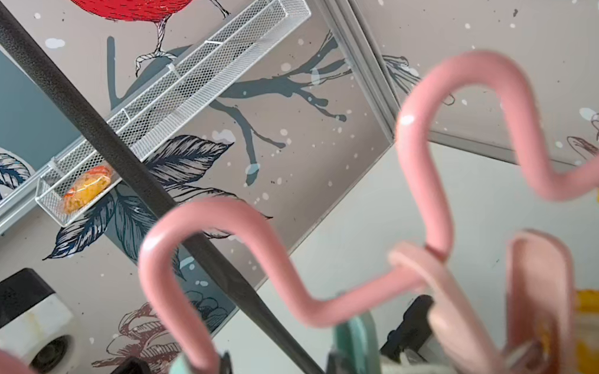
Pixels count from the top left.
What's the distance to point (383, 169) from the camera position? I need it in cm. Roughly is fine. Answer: 76
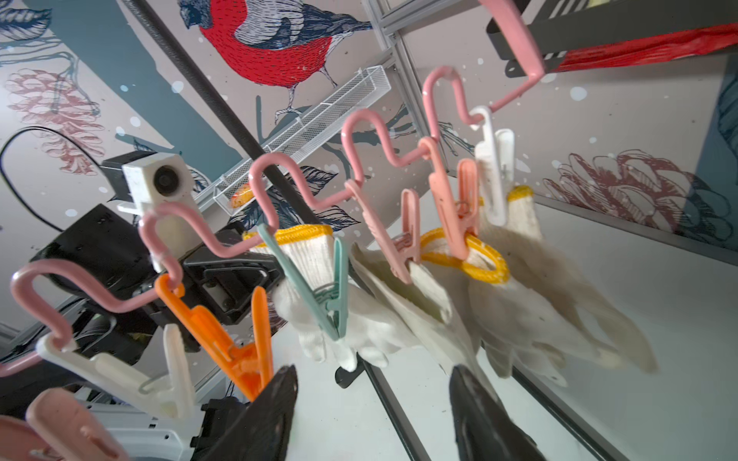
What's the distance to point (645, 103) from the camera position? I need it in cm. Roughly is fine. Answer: 37
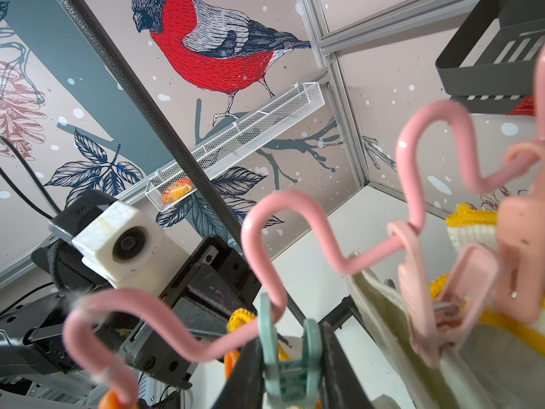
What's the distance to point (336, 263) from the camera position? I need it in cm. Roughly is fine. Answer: 8
